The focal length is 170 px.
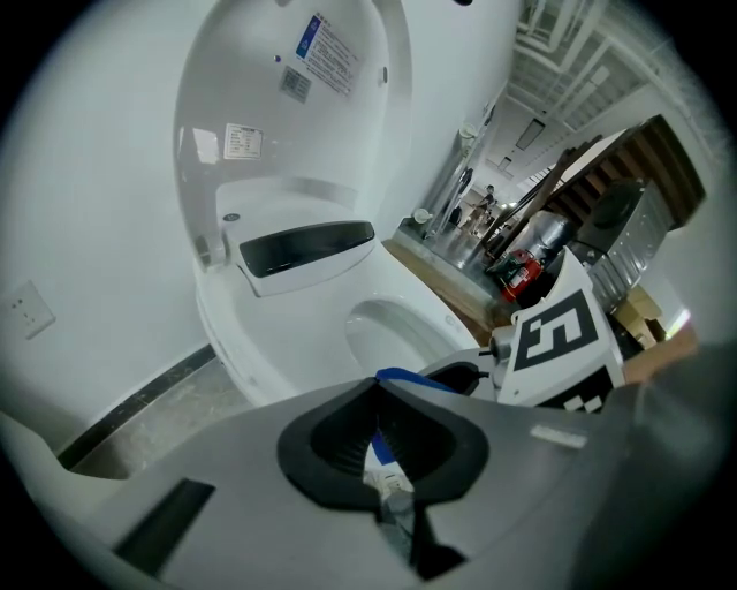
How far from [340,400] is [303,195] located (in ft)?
1.109

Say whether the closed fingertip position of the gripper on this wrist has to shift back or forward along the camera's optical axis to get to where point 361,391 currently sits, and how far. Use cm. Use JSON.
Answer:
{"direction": "back", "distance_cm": 2.2}

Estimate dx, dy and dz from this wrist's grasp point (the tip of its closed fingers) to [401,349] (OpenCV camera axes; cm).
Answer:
(7.8, 10.3, 35.8)

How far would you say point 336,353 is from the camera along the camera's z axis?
0.208 metres

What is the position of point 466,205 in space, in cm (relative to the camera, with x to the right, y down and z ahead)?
(271.9, -248.0, 424.5)

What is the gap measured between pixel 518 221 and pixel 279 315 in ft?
11.430

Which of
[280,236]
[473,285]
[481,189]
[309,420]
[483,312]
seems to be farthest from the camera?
[481,189]

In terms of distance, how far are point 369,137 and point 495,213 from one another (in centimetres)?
533.5

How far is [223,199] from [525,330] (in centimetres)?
32.3

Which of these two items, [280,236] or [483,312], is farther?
[483,312]

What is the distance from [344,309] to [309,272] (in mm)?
80

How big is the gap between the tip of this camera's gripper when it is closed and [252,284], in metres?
0.164

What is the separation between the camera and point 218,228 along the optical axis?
160 millimetres

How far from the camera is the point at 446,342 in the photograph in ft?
1.236

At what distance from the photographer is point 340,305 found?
26.4 centimetres

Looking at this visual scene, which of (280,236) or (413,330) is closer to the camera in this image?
(280,236)

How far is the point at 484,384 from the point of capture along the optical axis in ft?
0.400

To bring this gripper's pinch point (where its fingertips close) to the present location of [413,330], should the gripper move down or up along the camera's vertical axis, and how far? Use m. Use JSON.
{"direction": "down", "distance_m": 0.040}

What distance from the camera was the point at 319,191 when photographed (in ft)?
1.026

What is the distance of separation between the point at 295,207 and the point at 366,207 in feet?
0.687

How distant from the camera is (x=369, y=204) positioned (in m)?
0.412

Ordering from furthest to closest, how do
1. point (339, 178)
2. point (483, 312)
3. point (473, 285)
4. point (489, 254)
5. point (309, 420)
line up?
point (489, 254) → point (473, 285) → point (483, 312) → point (339, 178) → point (309, 420)

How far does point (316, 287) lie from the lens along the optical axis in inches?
9.69

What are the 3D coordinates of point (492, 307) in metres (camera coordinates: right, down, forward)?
(0.945, 0.106, 1.191)

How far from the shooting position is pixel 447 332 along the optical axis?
0.369 meters

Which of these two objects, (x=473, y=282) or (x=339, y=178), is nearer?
(x=339, y=178)

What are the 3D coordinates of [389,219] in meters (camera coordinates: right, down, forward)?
(0.129, -0.495, 1.107)
